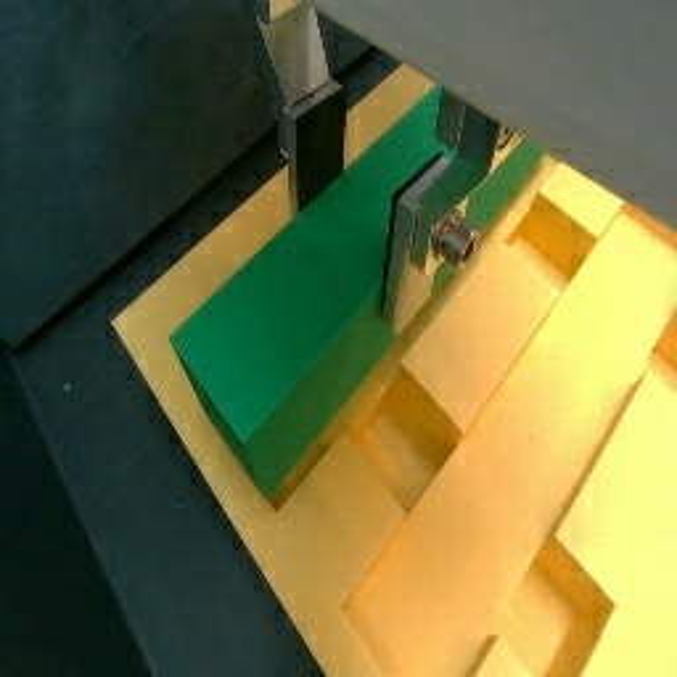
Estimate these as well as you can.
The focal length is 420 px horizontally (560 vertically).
How far from the camera would you say the point at (379, 308) is?
141 mm.
Depth to the point at (241, 128), please.
284 mm.
I'm wondering how far the point at (617, 395) is from the point at (241, 128).
249 mm.
How distant is the point at (596, 479) from the point at (342, 628)?
100 mm.
please estimate depth for the point at (622, 554)
141 mm.
